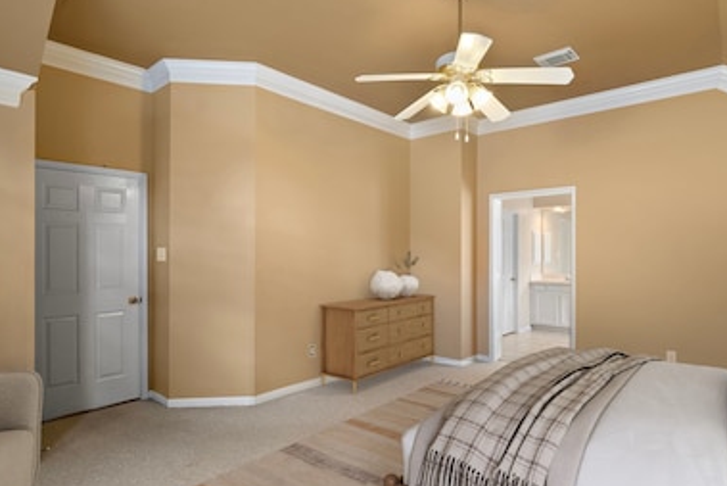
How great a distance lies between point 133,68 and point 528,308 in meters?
6.61

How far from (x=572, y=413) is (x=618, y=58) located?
10.2ft

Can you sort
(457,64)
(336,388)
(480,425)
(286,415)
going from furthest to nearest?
1. (336,388)
2. (286,415)
3. (457,64)
4. (480,425)

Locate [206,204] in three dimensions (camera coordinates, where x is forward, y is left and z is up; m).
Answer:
(4.04, 1.32, 0.33)

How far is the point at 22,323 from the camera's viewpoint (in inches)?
122

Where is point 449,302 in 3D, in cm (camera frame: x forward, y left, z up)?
(522, -107, -71)

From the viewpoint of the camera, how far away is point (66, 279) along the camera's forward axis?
387 centimetres

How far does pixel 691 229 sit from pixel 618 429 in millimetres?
3146

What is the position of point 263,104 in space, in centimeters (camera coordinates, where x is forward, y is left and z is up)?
(411, 85, 123)

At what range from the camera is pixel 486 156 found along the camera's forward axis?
525cm

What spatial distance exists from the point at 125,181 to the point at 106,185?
16cm

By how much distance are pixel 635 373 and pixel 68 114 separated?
4.45 meters

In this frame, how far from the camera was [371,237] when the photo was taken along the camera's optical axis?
5.12m

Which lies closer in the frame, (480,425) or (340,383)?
(480,425)

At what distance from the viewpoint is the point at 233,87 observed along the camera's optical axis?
404cm

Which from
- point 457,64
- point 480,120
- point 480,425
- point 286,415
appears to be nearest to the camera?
point 480,425

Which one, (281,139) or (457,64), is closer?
(457,64)

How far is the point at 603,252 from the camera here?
14.2 ft

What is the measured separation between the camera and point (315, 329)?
4555mm

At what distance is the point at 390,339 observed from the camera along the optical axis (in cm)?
465

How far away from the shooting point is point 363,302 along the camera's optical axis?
15.3 feet

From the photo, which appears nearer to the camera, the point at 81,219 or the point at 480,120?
the point at 81,219

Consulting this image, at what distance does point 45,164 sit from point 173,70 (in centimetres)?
123
